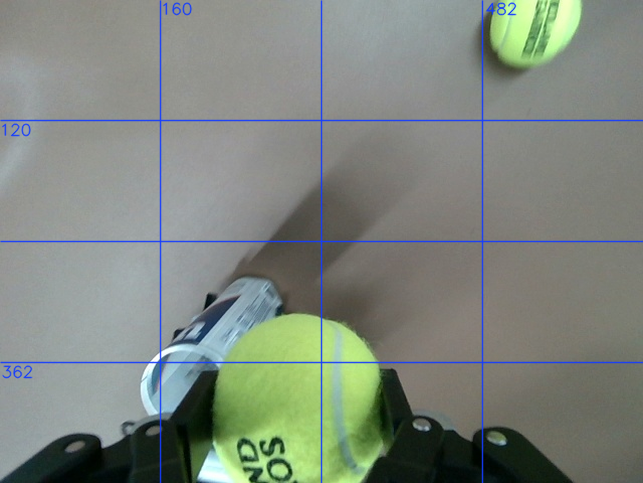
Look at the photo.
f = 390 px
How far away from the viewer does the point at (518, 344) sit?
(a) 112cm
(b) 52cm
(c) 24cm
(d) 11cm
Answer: b
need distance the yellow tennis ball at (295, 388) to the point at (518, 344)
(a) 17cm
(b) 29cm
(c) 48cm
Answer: c
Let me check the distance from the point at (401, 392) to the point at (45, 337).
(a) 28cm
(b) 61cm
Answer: b
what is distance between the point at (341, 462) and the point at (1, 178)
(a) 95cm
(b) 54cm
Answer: b
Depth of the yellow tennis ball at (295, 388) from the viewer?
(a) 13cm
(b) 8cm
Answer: a
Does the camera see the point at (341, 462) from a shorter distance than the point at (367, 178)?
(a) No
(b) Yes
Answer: b
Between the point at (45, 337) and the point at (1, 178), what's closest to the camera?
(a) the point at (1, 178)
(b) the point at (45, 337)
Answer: a
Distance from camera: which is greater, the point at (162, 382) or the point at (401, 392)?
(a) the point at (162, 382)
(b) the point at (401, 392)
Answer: a
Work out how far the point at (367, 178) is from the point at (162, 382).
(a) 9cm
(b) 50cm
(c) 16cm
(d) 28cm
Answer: d
